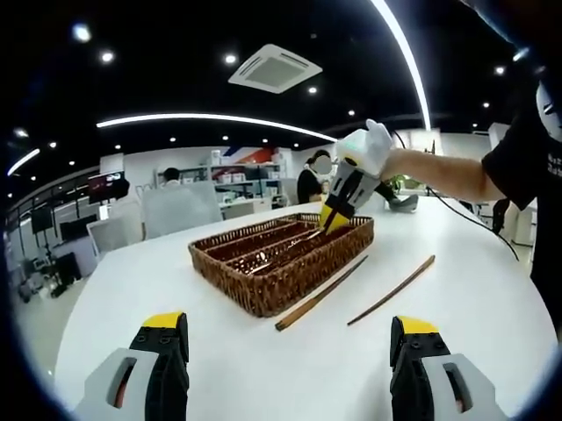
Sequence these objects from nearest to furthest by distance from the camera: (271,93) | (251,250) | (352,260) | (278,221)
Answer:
1. (352,260)
2. (251,250)
3. (278,221)
4. (271,93)

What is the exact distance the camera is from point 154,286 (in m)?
0.256

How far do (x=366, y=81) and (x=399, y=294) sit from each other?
347.6 centimetres

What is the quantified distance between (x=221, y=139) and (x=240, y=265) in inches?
202.83

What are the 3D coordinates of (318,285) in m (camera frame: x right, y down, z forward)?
(0.038, 0.081, 0.247)

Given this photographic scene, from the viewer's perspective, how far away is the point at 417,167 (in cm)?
28.0

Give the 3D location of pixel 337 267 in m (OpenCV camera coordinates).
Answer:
(0.074, 0.064, 0.283)

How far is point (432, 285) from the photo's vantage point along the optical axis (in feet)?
0.625

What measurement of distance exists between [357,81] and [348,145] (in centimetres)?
328.9

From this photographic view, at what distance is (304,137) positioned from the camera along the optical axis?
5.165 meters

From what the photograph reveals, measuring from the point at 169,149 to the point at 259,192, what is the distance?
2.733 metres

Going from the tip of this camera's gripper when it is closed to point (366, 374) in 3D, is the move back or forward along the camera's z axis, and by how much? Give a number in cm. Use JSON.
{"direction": "back", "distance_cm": 2.5}

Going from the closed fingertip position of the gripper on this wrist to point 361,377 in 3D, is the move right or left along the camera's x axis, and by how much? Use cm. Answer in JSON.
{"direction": "right", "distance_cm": 5.5}

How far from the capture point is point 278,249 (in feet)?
1.010

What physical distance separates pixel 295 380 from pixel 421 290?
18.9 centimetres

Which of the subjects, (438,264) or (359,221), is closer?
(438,264)

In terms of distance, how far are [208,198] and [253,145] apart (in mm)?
4717

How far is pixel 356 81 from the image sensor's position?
7.408ft

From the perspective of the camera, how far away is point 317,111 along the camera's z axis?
354.3 centimetres

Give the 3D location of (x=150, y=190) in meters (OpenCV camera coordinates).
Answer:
(-0.757, -0.198, 0.773)

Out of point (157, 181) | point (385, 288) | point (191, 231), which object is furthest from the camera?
point (157, 181)

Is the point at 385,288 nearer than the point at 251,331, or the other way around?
the point at 251,331

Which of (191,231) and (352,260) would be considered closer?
(352,260)

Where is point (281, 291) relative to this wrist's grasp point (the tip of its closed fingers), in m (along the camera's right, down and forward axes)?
(-0.008, 0.021, 0.072)

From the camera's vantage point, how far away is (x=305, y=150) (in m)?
5.580

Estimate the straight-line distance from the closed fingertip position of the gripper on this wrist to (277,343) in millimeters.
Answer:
63

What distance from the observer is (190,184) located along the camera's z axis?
92.0 cm
